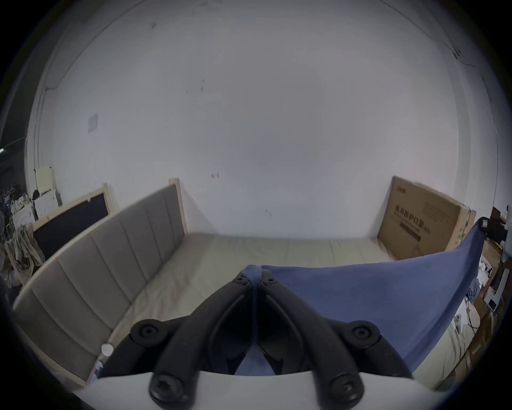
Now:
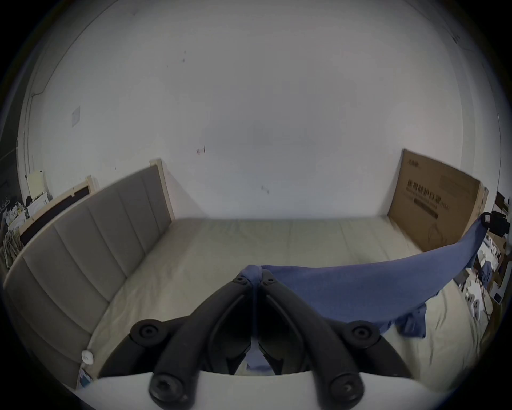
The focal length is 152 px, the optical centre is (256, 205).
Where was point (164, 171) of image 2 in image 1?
[181, 190]
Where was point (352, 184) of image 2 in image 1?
[345, 209]
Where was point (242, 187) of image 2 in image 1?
[249, 209]
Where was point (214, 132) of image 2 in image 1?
[228, 160]
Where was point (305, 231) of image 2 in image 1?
[301, 250]
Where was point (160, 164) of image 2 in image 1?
[178, 183]
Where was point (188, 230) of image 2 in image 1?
[200, 243]
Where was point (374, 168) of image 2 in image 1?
[365, 196]
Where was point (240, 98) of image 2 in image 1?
[253, 133]
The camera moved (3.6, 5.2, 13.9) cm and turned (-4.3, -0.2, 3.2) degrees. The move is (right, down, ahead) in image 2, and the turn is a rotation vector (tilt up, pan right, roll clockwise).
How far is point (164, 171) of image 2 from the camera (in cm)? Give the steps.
In image 1: (181, 190)
Lens distortion: too large to triangulate
Depth by eye ≈ 77.7 cm
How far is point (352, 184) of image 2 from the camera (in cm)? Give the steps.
In image 1: (345, 209)
Lens distortion: too large to triangulate
Depth by eye ≈ 76.7 cm
